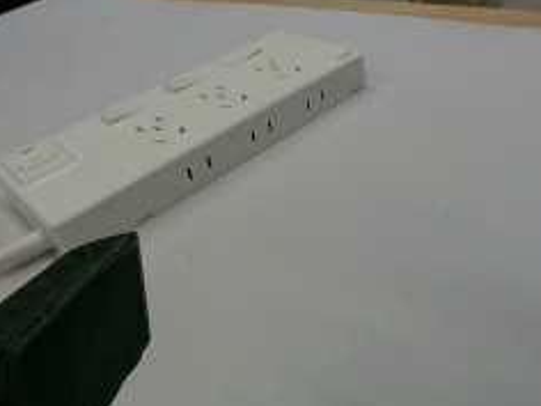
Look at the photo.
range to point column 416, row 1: 148.1 cm.
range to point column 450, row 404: 15.0 cm.
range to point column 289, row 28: 44.9 cm.
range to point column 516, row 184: 22.6 cm.
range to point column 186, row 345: 19.1 cm.
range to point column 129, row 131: 28.7 cm.
